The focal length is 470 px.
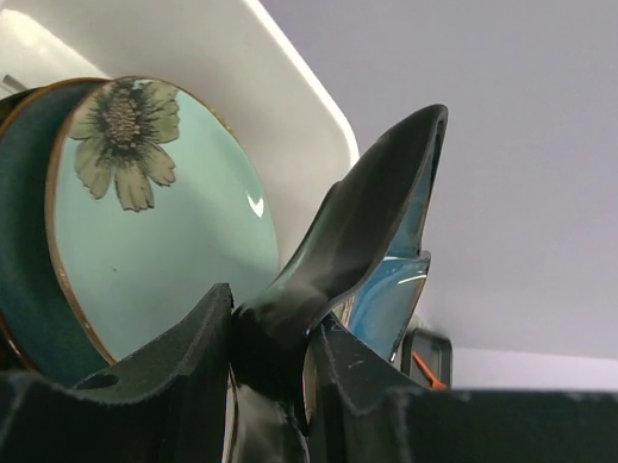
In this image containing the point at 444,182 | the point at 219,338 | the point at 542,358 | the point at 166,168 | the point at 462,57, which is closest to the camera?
the point at 219,338

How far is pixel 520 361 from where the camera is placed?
3.352 ft

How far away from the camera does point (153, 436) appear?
57 millimetres

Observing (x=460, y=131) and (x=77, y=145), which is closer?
(x=77, y=145)

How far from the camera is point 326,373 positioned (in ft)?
0.268

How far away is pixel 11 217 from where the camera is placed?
220 mm

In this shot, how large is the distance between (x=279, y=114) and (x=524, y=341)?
82.8cm

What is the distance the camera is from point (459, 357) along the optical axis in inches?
42.99

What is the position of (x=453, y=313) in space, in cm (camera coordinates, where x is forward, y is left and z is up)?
(93.8, -28.8, -16.5)

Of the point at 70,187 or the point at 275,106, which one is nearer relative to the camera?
the point at 70,187

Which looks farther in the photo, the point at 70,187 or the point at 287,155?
the point at 287,155

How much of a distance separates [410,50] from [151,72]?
209 millimetres

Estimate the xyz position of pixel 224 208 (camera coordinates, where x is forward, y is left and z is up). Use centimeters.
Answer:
(33.5, 6.1, 1.6)

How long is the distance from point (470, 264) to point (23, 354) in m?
0.656

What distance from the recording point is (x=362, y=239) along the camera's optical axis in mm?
142

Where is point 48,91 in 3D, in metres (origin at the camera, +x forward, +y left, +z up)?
(0.246, 0.141, 0.076)

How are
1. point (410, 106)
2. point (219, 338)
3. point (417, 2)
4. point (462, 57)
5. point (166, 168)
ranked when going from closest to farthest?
point (219, 338), point (166, 168), point (417, 2), point (462, 57), point (410, 106)

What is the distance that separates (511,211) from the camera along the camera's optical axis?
583 mm

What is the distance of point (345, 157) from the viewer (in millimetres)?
396

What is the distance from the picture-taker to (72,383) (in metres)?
0.236

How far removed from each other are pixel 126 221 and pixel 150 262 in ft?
0.090

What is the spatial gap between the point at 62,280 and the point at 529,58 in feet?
1.209

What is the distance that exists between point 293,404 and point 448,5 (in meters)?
0.325
